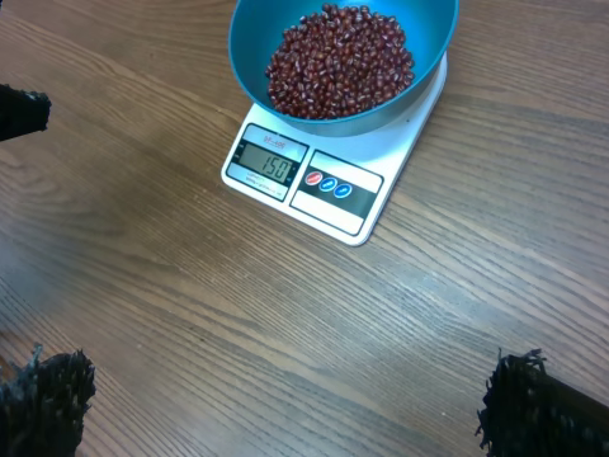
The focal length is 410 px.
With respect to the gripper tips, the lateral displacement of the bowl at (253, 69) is 4 cm left.
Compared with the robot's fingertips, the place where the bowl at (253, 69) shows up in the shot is higher.
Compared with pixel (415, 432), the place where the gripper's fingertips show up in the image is higher.
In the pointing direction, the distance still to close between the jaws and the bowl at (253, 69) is 29 cm.
